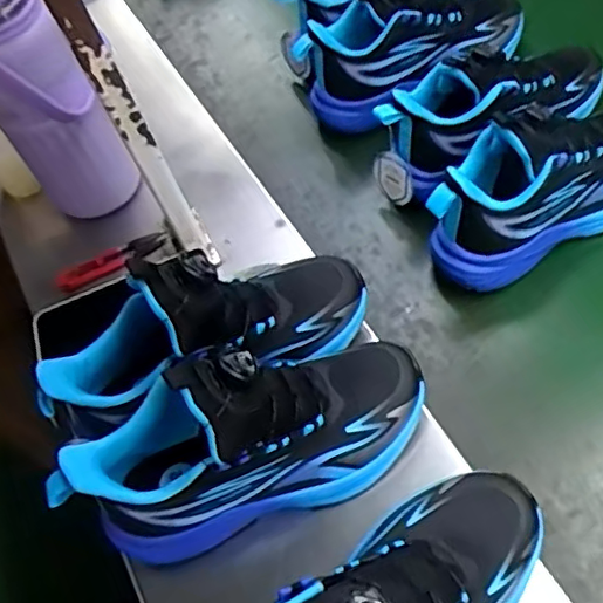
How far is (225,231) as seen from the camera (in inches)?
25.25

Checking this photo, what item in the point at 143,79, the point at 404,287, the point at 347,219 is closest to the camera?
the point at 404,287

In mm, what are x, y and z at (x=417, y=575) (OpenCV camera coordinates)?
(62, 145, 357)

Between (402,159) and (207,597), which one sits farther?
(402,159)

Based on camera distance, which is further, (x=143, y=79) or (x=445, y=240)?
(x=143, y=79)

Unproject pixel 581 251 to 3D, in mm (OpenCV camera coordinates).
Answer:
(236, -42, 567)

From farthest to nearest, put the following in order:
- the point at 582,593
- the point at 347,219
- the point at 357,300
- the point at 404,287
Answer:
the point at 347,219 → the point at 404,287 → the point at 357,300 → the point at 582,593

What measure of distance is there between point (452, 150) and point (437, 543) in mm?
328

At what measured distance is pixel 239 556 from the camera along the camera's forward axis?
0.509 meters

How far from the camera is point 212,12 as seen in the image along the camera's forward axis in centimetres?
91.9

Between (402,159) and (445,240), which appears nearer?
(445,240)

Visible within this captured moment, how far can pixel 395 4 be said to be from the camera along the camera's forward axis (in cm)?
62.7

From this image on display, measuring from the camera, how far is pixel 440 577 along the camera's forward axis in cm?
36.5

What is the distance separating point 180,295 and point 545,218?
0.286 metres

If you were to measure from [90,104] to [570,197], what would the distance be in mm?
382

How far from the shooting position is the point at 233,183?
679 mm

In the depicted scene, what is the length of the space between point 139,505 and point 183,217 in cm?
26.8

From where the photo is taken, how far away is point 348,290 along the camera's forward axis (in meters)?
0.511

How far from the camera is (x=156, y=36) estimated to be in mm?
875

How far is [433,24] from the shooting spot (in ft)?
2.129

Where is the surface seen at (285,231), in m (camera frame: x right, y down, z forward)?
(-0.014, -0.063, 0.624)

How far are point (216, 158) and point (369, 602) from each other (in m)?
0.494

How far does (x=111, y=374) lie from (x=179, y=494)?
12.6 centimetres
